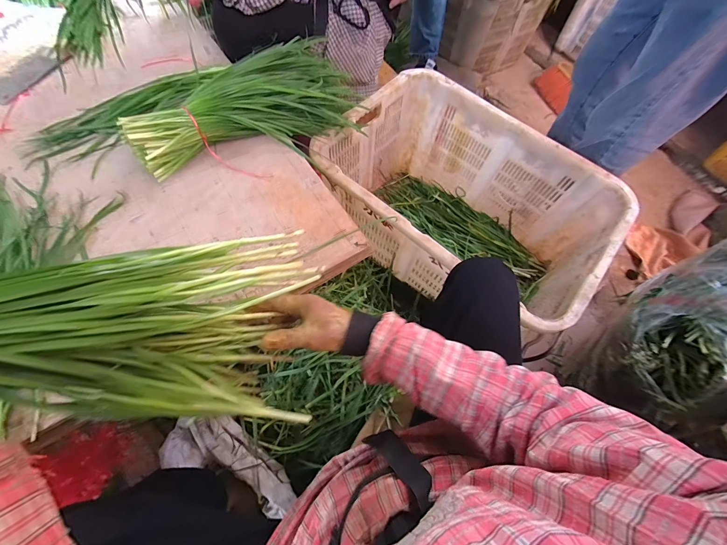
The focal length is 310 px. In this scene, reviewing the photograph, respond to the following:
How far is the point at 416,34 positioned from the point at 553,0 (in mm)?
606

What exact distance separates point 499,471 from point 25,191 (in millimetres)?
858

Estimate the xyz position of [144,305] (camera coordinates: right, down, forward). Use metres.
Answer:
(-0.191, 0.029, 0.268)

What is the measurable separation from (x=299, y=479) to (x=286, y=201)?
0.54 m

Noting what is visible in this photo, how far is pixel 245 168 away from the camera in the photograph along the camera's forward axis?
1.998 ft

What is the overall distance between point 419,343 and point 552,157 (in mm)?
696

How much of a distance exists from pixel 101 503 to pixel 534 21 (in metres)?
1.92

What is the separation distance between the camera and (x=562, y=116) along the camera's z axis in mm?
1025

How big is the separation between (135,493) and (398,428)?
389mm

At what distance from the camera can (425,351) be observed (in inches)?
14.19

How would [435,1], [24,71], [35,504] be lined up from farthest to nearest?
[435,1] → [24,71] → [35,504]

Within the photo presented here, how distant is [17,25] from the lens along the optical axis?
100.8 cm

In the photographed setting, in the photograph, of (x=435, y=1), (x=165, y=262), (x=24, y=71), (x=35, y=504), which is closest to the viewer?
(x=35, y=504)

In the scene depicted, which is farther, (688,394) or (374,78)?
(374,78)

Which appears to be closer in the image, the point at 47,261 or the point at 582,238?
the point at 47,261

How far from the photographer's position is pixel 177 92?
2.126 ft

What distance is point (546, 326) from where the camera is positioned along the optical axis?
54.9cm

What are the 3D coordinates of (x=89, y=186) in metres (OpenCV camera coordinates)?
(-0.514, -0.161, 0.575)

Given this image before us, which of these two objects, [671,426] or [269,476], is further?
[269,476]

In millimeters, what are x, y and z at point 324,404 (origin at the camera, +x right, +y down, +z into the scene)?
(-76, 255, 592)

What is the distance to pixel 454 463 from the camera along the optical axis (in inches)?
14.33

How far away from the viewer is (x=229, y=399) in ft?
1.04

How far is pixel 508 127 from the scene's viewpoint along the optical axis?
0.79 m
